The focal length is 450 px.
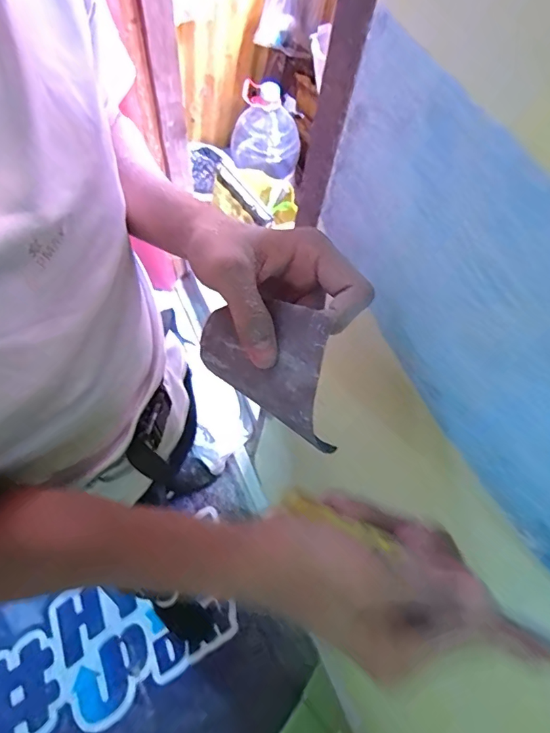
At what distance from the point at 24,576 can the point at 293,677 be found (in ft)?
4.09

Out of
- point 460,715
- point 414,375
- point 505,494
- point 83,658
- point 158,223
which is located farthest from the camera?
point 83,658

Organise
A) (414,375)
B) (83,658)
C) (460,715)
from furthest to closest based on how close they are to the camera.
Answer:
1. (83,658)
2. (460,715)
3. (414,375)

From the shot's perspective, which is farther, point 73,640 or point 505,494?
point 73,640

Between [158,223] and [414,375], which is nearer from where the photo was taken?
[414,375]

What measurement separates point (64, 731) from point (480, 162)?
167.0 centimetres

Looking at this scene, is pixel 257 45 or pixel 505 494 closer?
pixel 505 494

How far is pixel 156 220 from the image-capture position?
0.35 meters

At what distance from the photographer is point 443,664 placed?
1.25 m

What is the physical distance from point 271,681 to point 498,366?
1.39m

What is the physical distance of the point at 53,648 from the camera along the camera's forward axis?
131.2 centimetres

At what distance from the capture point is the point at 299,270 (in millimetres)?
272

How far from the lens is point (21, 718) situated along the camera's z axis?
1.24m

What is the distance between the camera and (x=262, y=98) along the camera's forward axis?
1.53 meters

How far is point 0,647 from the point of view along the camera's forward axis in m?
1.29

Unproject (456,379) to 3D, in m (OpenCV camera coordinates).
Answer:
(0.106, 0.007, 0.264)

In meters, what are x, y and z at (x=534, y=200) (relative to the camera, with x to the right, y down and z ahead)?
(0.099, -0.064, 0.173)

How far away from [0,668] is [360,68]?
65.62 inches

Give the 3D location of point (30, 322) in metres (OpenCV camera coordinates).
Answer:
(-0.137, -0.025, 0.253)

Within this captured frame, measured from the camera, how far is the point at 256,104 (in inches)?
59.64

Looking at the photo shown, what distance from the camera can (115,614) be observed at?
1.34m

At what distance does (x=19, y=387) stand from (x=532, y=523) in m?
0.30

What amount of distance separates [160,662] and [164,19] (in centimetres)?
160.4
